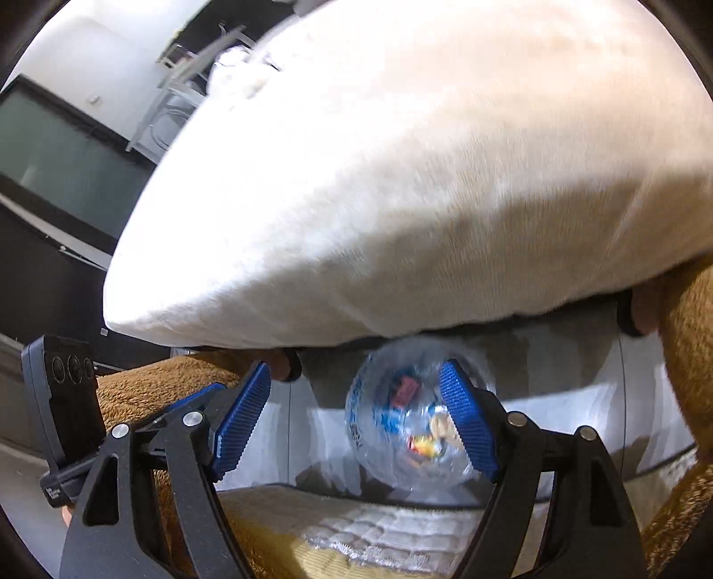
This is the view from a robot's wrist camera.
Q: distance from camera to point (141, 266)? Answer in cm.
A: 27.9
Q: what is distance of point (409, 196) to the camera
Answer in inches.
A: 4.5
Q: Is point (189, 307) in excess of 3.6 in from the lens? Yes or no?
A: Yes.
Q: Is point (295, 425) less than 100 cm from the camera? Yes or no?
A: Yes.
